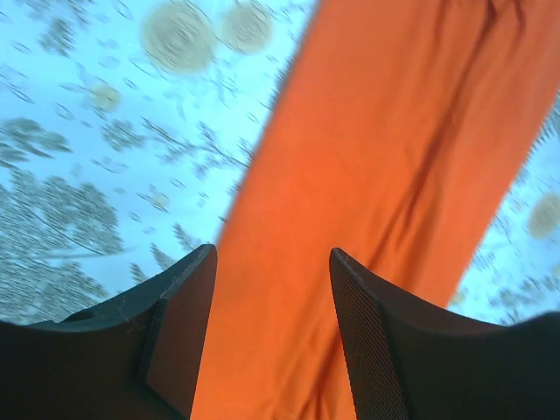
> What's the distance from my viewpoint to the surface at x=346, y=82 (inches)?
9.0 in.
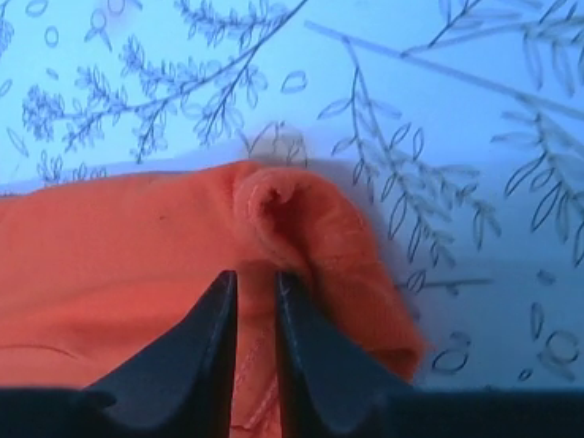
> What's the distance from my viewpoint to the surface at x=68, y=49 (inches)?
7.2 in.
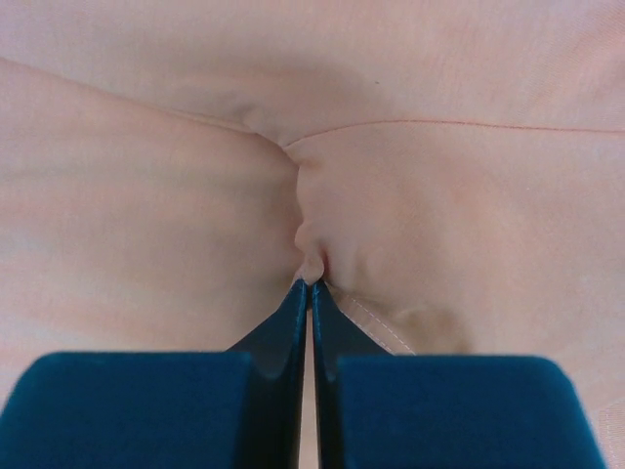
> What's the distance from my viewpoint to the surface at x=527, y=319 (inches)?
5.8 in.
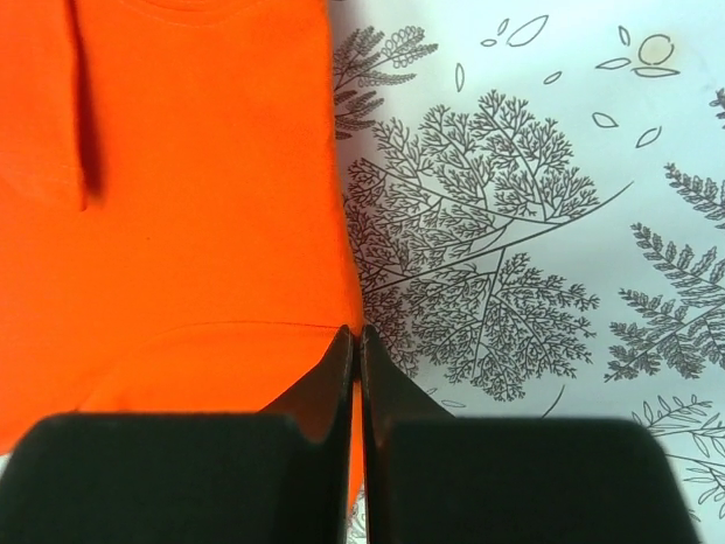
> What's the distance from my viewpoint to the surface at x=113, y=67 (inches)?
6.5 in.
